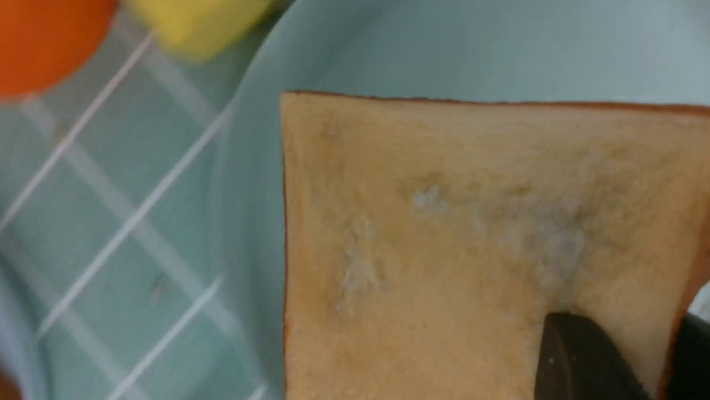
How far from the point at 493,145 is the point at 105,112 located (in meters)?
0.182

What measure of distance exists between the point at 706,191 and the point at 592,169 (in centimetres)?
1.7

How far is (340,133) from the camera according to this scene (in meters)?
0.128

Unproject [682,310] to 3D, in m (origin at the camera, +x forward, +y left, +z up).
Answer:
(0.093, -0.051, -0.017)

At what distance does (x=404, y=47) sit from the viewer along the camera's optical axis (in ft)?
0.682

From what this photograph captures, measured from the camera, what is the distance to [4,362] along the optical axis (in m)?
0.252

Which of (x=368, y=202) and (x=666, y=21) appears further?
(x=666, y=21)

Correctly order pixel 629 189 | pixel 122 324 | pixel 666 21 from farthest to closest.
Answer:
1. pixel 122 324
2. pixel 666 21
3. pixel 629 189

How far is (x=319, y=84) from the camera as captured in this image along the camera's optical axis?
8.47 inches

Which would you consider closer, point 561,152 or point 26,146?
point 561,152

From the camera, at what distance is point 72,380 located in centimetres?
24.8

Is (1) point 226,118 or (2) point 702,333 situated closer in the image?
(2) point 702,333

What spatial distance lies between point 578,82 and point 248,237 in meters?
0.127

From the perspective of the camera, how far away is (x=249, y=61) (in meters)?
0.225

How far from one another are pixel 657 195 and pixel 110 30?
21.3 centimetres

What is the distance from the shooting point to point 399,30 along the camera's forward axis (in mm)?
207

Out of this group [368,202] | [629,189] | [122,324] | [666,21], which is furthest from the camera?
[122,324]

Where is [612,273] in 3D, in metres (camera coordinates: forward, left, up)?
(0.097, -0.041, -0.012)

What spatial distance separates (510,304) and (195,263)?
152mm

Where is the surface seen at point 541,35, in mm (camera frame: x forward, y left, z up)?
(203, -63, 55)

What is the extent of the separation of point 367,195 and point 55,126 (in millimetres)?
174

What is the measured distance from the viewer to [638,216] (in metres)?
0.094

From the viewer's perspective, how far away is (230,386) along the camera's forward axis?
0.229 meters
